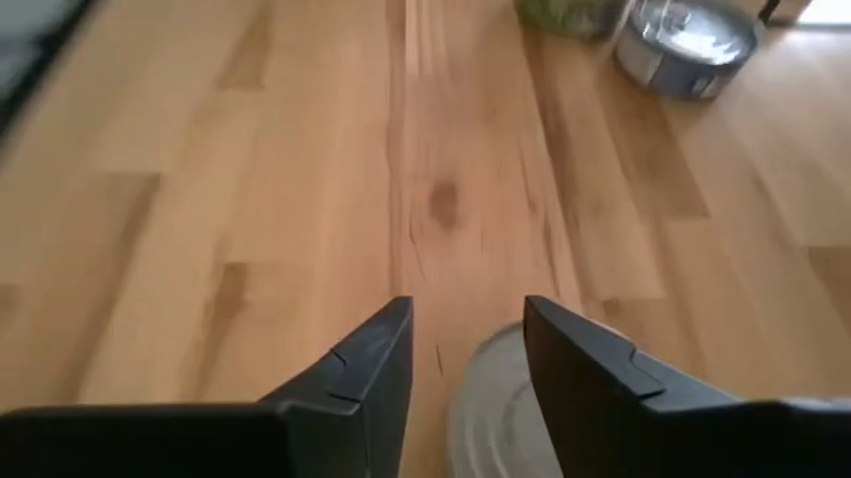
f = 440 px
Q1. Distance of the silver tin at pixel (689, 39) from the lens?
(1) 23 inches (2) 48 inches (3) 100 inches (4) 11 inches
A1. 4

Q2. Would the gripper have to move left or right to meet the silver tin at pixel (689, 39)?
(1) right (2) left
A2. 1

Q3. vertical offset of the silver tin at pixel (689, 39) from the tool axis in the gripper frame?
(1) up 3 inches (2) down 3 inches
A3. 1

